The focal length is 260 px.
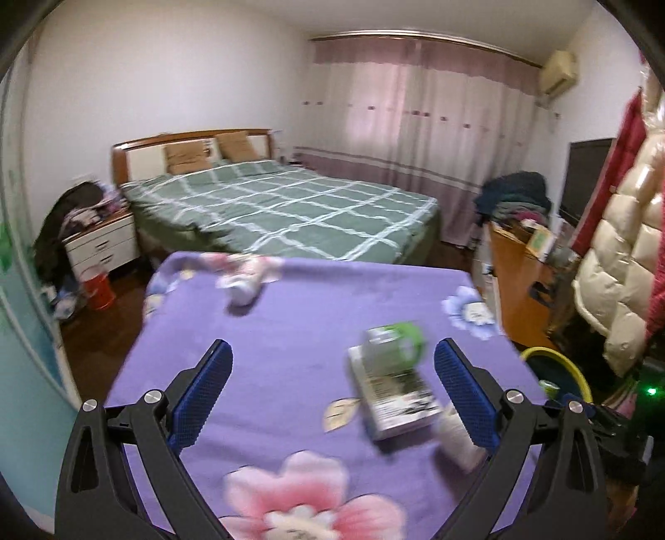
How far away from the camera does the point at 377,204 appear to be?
5.410 ft

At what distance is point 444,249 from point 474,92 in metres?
1.919

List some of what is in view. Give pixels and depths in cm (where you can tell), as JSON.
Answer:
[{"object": "green-and-white container", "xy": [393, 347], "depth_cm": 25.3}, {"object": "flat printed box", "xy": [395, 395], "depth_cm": 24.8}, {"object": "nightstand", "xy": [102, 245]}, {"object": "purple flowered cloth", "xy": [291, 332], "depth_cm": 36.0}, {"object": "green checked cover", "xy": [283, 208], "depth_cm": 141.5}, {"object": "pale cup", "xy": [457, 440], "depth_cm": 18.7}]

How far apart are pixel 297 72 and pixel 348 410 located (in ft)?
12.465

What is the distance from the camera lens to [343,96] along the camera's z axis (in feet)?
8.959

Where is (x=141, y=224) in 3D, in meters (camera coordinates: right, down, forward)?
(-1.327, -0.344, 1.414)

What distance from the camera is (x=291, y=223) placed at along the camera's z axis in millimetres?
1204

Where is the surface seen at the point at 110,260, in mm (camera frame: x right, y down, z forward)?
(-1595, -99, 1343)

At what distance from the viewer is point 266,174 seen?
2.308 meters

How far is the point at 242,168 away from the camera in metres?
2.167

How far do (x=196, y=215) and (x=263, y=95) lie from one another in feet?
7.315

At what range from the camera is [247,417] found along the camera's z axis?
0.235 metres

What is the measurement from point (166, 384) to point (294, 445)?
17.3cm

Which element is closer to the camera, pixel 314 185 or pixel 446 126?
pixel 314 185

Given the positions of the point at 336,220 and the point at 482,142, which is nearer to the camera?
the point at 336,220

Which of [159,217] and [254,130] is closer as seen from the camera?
[159,217]

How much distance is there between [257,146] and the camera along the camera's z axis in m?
2.655

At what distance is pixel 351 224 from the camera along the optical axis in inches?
49.49
